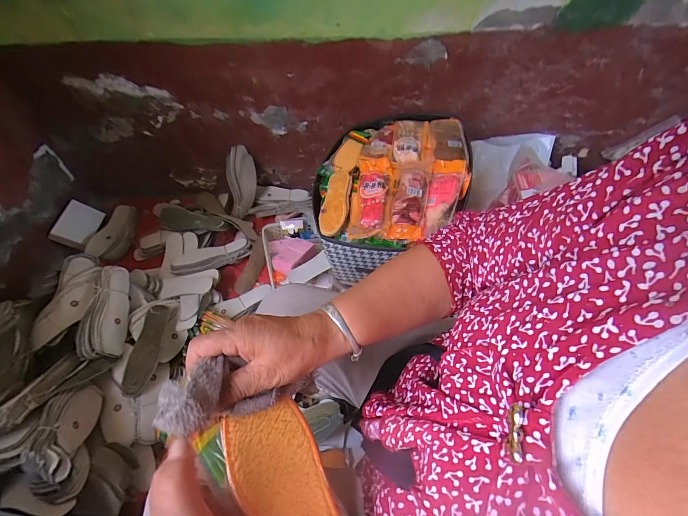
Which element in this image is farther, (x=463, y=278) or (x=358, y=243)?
(x=358, y=243)

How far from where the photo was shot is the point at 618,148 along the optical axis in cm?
115.3

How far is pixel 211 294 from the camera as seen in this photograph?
37.71 inches

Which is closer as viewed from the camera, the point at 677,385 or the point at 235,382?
the point at 677,385

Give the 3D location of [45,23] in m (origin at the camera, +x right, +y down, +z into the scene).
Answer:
(-0.789, -0.619, 0.871)

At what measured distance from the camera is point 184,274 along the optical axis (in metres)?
1.005

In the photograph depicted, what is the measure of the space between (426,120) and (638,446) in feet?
2.834

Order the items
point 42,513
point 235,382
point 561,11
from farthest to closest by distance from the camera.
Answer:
point 561,11 → point 42,513 → point 235,382

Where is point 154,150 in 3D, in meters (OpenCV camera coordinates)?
(-0.657, -0.372, 1.140)

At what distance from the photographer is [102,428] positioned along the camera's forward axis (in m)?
0.721

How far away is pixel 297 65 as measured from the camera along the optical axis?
0.943 metres

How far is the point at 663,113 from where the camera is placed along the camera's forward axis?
106.1 cm

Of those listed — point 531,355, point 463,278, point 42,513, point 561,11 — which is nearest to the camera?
point 531,355

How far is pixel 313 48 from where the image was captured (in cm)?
90.4

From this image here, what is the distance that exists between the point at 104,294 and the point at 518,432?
954 mm

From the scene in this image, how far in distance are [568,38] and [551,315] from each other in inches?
39.78

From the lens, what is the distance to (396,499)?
0.261m

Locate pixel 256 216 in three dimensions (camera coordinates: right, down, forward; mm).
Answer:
(-311, -147, 1168)

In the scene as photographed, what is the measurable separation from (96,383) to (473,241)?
875 mm

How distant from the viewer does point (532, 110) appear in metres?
1.032

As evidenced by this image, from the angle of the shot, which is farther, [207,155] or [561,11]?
[207,155]

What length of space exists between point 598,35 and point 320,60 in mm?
739

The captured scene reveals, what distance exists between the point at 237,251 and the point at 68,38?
2.380ft
